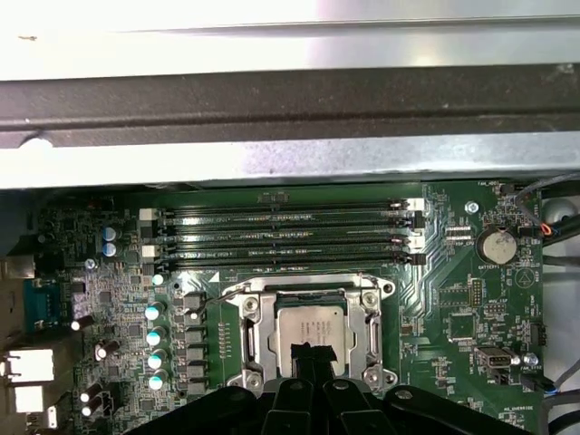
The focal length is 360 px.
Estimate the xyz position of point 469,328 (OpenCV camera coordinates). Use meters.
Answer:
(0.110, 0.065, 0.217)

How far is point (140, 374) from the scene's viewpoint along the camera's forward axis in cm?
21.5

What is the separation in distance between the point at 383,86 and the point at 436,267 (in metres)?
0.177

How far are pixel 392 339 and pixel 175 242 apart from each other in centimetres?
14.2

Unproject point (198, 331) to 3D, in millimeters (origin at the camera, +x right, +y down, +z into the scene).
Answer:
(-53, 63, 208)

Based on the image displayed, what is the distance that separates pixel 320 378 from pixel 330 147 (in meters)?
0.090

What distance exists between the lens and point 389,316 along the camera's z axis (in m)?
0.216

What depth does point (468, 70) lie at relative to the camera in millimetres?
62

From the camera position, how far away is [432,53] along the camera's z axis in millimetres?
234

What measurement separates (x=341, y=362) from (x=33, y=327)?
0.584ft

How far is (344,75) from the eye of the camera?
62mm

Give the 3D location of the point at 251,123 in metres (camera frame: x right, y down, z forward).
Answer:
(-0.007, -0.017, 0.063)

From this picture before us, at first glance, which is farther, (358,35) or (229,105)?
(358,35)

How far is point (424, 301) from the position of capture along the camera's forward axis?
0.216 m

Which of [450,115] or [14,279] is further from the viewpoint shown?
[14,279]

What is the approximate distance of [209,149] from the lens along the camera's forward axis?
6.3 cm

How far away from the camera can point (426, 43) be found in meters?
0.234

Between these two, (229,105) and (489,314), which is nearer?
(229,105)

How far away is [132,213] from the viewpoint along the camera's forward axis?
0.211 metres

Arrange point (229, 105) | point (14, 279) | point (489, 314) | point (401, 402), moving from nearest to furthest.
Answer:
point (229, 105) < point (401, 402) < point (14, 279) < point (489, 314)

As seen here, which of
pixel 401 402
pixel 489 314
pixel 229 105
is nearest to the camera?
pixel 229 105

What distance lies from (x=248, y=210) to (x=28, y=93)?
0.499 feet

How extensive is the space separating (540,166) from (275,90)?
50mm
